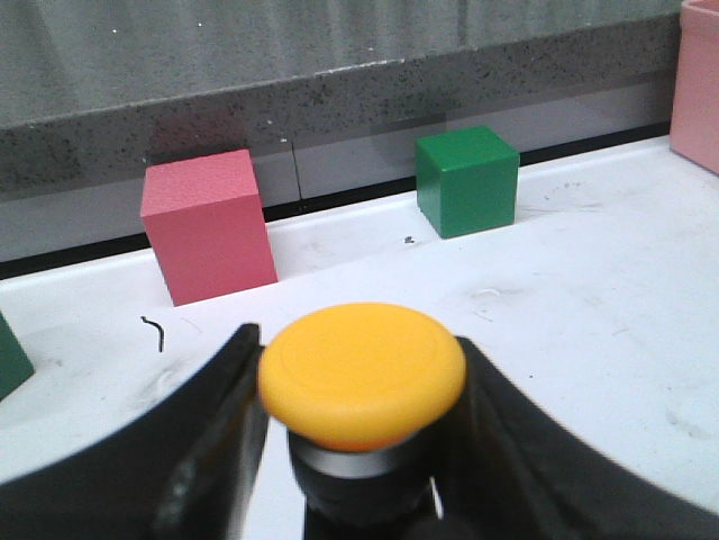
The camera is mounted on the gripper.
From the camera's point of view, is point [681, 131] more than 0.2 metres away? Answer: yep
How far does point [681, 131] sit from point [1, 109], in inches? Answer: approx. 17.2 inches
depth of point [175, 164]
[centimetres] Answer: approx. 32.2 centimetres
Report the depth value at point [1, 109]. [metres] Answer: approx. 0.328 metres
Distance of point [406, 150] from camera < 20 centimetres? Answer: nope
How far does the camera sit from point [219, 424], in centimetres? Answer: approx. 8.1 centimetres
